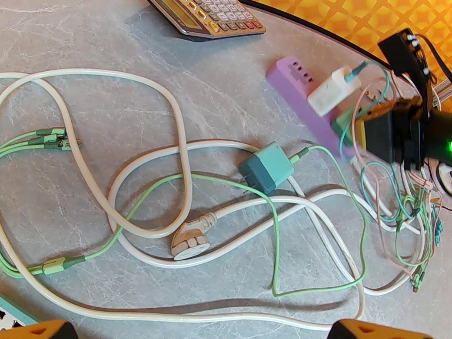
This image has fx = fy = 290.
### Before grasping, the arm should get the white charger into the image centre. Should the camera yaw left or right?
right

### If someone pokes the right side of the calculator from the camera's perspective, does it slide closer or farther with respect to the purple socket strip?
farther

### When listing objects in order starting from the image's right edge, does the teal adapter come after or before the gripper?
before

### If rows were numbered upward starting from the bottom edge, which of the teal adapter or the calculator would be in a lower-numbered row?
the teal adapter

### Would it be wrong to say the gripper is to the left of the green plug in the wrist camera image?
no

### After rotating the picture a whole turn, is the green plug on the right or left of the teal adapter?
right

